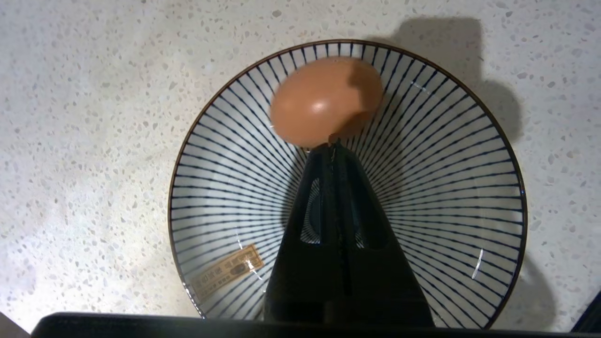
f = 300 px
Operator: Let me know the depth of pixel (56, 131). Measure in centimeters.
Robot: 20.8
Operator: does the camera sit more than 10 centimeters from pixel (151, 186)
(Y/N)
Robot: Y
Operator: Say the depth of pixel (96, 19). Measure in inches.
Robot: 7.9
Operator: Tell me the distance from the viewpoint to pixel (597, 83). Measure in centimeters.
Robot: 16.6
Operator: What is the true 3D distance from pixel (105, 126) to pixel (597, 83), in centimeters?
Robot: 30.0
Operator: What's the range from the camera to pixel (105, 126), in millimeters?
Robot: 204
